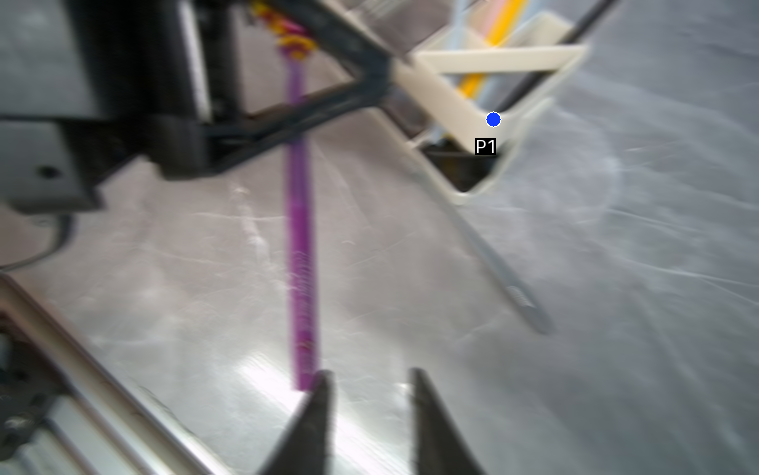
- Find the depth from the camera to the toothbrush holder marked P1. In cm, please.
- About 15.0 cm.
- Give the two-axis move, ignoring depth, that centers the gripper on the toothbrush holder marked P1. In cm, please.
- Right 6.7 cm, up 7.4 cm.
